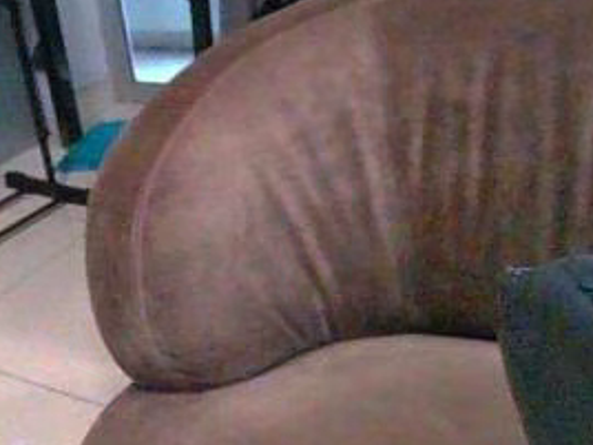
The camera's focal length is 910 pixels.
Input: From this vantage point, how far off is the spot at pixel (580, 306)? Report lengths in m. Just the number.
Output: 0.089
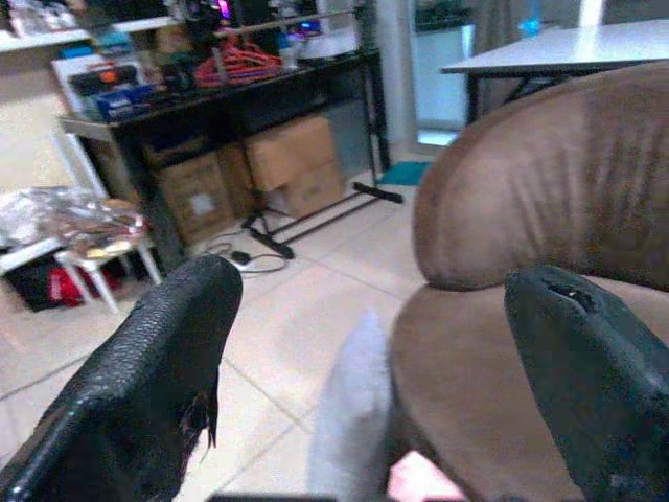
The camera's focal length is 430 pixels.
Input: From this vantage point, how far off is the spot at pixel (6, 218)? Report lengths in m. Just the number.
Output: 1.707
